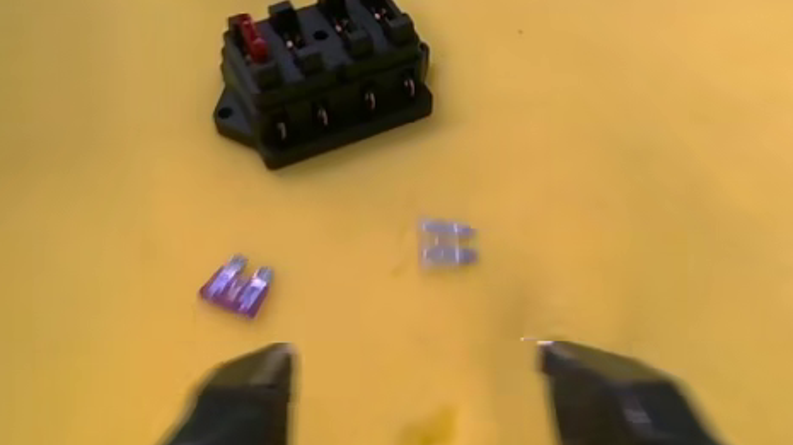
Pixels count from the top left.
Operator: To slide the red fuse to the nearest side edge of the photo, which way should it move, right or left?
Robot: Left
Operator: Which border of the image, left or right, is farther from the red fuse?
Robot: Right
